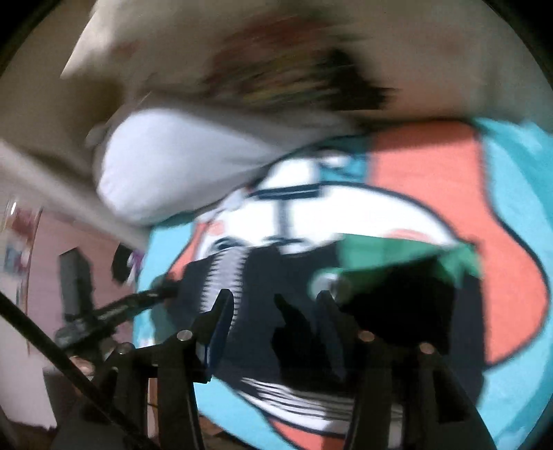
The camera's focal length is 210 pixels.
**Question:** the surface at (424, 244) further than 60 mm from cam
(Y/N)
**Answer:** Y

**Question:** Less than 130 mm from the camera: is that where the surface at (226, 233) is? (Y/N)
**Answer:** N

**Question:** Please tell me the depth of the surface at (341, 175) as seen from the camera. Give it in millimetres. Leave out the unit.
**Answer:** 214

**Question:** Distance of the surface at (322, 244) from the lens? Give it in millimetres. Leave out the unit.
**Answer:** 205

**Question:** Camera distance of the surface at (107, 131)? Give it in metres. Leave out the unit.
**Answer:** 0.220

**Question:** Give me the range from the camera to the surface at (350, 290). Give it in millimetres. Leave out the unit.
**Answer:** 158

